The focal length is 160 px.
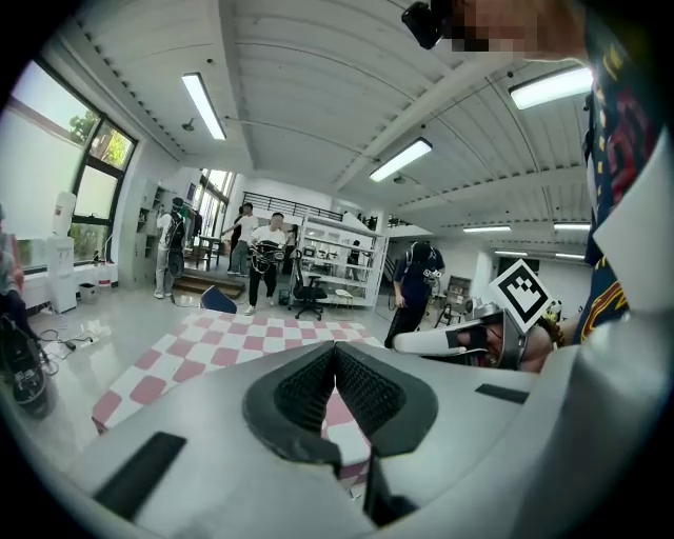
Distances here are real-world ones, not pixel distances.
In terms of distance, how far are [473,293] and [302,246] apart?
19.130 ft

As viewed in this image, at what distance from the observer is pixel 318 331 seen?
0.67 metres

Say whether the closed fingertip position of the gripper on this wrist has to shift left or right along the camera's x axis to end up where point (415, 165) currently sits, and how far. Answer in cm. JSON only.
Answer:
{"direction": "right", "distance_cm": 136.8}

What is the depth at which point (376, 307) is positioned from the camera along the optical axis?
4111 mm

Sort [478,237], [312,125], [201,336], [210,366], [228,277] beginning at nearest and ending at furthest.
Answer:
[210,366] < [201,336] < [312,125] < [228,277] < [478,237]

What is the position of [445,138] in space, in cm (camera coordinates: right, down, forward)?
(145.4, -169.0, 148.3)

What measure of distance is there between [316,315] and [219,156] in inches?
153.75

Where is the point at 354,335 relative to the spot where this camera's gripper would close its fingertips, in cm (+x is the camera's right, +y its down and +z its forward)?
(8.1, 25.7, 57.8)

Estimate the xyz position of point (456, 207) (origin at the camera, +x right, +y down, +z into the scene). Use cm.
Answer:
(286.8, -140.3, 309.0)

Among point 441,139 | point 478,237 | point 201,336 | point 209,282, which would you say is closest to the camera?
point 201,336

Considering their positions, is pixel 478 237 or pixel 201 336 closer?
pixel 201 336

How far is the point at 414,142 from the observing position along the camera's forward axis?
4.609 feet

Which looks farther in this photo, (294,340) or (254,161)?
(254,161)

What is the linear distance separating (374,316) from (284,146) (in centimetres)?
387.0

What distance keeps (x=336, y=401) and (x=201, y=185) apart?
5994 mm

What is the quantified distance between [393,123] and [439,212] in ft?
9.53

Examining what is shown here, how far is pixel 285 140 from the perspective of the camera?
7.166 ft

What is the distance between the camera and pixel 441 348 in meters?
0.14

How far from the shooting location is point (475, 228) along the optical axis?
321.6cm

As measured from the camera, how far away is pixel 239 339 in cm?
47.1

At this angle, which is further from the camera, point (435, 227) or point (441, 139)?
point (435, 227)

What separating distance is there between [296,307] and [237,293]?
1186mm

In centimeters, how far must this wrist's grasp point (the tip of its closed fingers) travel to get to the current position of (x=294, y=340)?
52.2

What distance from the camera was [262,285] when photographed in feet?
12.36

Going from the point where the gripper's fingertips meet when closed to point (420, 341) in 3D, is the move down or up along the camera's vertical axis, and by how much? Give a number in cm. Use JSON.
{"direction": "down", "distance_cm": 2.8}

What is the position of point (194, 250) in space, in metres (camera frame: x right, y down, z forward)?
(-3.883, -0.477, 3.549)

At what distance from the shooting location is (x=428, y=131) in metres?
1.47
